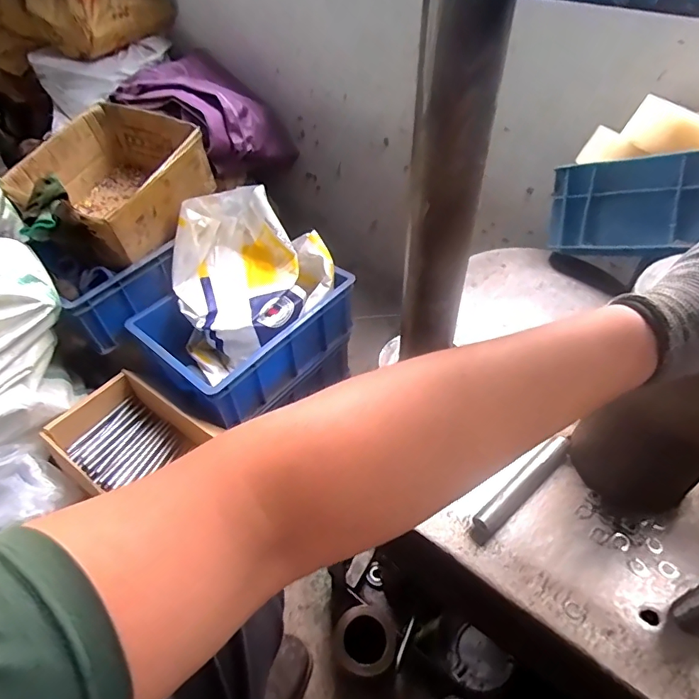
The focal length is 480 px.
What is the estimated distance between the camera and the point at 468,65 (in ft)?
1.143

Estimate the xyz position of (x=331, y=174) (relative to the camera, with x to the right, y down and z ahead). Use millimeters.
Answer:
(-52, -481, 1313)

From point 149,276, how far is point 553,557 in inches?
32.68

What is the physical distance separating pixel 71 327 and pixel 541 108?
1026 millimetres

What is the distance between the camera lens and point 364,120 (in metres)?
1.143

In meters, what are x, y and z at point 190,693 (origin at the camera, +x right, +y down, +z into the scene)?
(-0.138, 0.298, 0.407)

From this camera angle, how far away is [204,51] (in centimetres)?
127.4

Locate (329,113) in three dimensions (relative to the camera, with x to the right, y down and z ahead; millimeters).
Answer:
(-54, -598, 1216)

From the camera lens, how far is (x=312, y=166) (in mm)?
1348

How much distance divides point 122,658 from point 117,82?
129.9cm

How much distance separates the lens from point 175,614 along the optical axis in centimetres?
20.9

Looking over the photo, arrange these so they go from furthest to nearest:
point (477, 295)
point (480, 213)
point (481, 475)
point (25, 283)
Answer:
point (480, 213) > point (25, 283) > point (477, 295) > point (481, 475)

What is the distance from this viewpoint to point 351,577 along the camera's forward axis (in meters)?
0.837

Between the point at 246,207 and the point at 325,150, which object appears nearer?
the point at 246,207

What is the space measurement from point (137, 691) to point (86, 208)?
106.5 cm

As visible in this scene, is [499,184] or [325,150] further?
[325,150]

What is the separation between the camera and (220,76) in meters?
1.244

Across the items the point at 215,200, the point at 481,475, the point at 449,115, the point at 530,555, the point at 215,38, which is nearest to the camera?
the point at 481,475

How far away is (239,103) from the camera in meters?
1.089

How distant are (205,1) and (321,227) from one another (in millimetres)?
630

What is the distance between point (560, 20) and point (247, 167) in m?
0.740

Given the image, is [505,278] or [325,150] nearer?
[505,278]

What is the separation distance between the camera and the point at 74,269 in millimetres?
943
